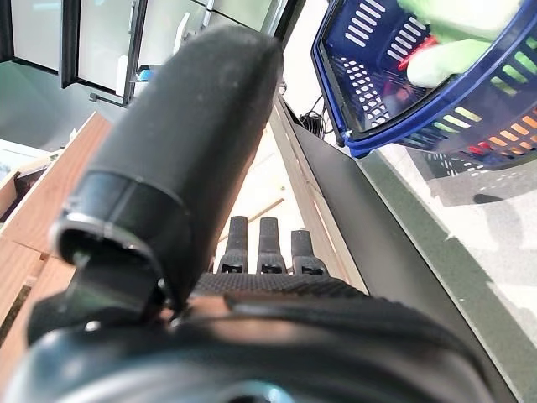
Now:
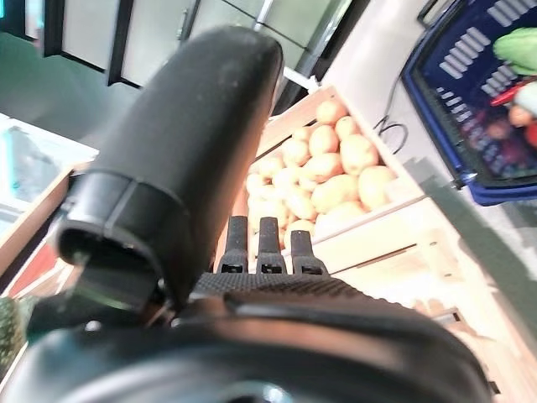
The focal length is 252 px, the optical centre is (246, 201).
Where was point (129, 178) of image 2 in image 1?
on the gripper
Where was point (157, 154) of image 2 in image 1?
on the gripper
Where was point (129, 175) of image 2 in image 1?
on the gripper
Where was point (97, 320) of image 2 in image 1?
on the gripper
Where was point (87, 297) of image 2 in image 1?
on the gripper
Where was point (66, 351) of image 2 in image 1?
on the gripper
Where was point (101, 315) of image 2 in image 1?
on the gripper
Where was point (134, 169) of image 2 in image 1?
on the gripper
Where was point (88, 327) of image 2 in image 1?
on the gripper
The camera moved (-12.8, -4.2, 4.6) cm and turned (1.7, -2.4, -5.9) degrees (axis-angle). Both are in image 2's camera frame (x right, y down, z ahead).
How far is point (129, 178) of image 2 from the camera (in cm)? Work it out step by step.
Match in image 1: it moves with the camera, so can't triangulate
Estimated depth ≈ 5.3 cm
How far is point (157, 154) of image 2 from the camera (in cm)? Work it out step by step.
Match in image 1: it moves with the camera, so can't triangulate
Estimated depth ≈ 5.7 cm
